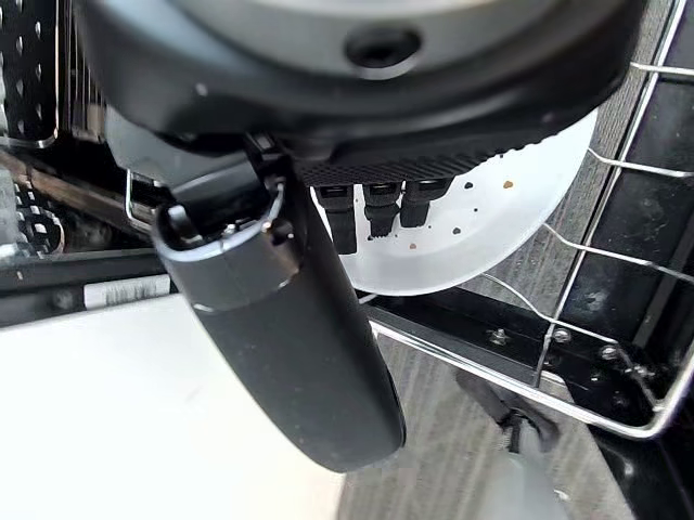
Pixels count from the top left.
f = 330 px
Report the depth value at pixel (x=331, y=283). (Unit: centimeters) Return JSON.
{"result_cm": 7.2}
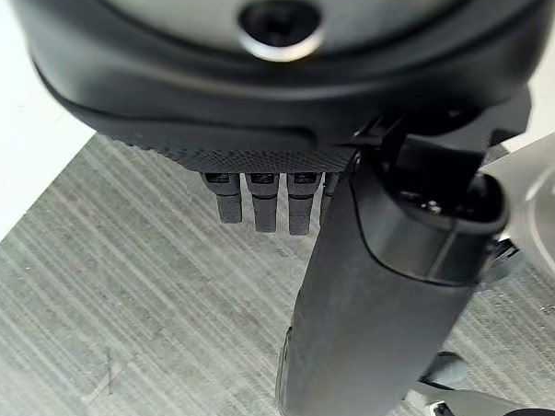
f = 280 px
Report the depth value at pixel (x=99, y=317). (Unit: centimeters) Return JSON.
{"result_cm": 55.9}
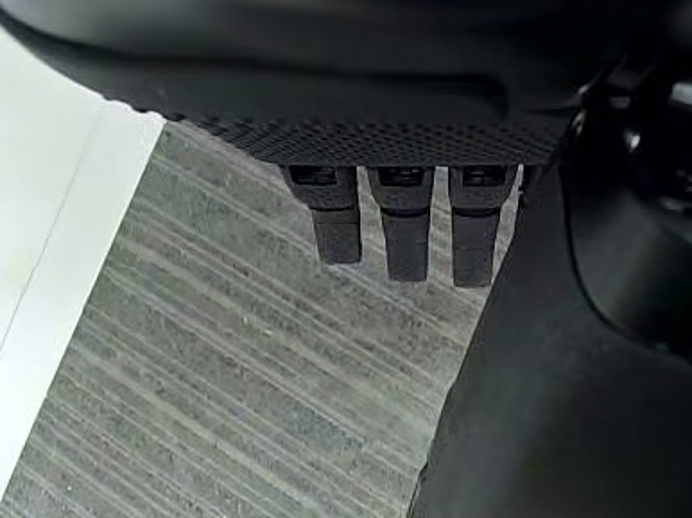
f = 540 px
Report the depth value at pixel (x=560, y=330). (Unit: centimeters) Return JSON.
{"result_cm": 6.1}
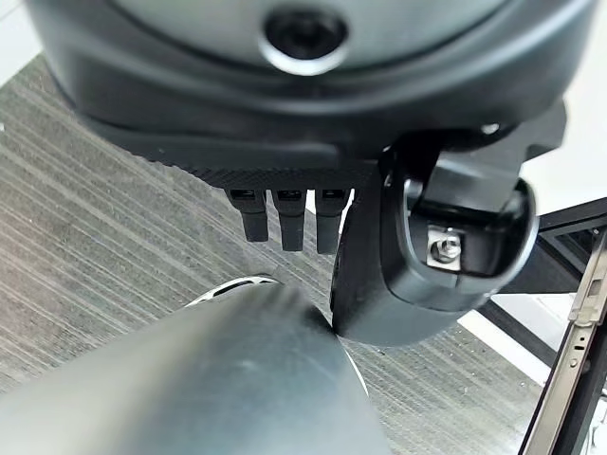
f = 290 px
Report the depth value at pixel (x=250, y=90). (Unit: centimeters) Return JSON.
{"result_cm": 4.9}
